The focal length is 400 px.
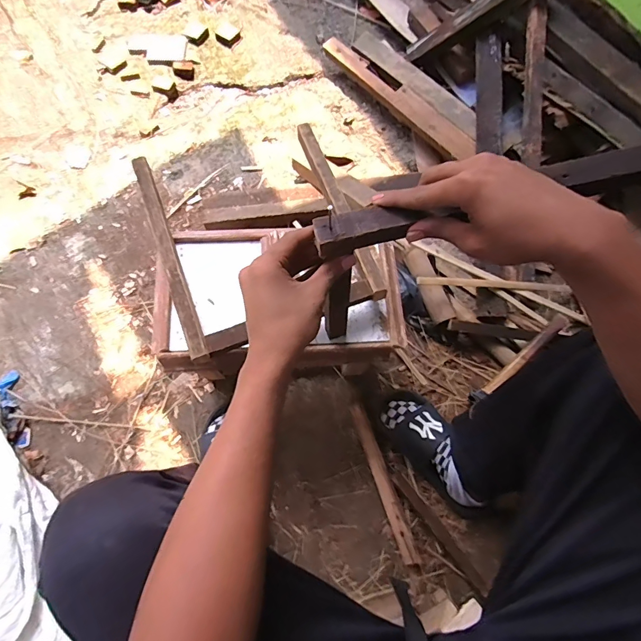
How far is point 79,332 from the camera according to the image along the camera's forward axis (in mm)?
898

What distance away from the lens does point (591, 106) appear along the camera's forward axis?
890 mm

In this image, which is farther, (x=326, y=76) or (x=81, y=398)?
(x=326, y=76)

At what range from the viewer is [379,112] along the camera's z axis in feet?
3.63

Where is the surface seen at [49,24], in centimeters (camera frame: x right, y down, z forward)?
(-85.8, -93.7, 123.1)

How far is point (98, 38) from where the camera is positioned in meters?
1.22

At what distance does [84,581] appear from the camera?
0.991 feet

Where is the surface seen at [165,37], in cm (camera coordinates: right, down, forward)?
(-48.3, -88.0, 121.0)

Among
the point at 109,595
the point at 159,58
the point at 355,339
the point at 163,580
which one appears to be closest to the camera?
the point at 163,580

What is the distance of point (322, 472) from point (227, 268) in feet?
1.53

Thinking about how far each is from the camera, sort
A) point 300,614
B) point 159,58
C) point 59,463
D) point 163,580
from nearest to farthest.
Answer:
point 163,580, point 300,614, point 59,463, point 159,58

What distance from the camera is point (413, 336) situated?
2.951 ft

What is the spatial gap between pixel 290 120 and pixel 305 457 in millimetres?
886

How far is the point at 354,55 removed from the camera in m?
1.08

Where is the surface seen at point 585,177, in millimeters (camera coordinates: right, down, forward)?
(234, -126, 350)

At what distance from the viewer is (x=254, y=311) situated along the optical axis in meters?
0.36

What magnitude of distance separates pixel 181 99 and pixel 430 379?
3.485 ft

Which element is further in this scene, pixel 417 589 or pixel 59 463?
pixel 59 463

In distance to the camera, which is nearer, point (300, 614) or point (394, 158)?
point (300, 614)

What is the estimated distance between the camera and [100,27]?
1226 millimetres

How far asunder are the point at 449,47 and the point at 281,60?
1.613 ft

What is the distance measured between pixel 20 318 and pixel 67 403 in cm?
24.5

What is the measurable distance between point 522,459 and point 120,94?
4.407ft
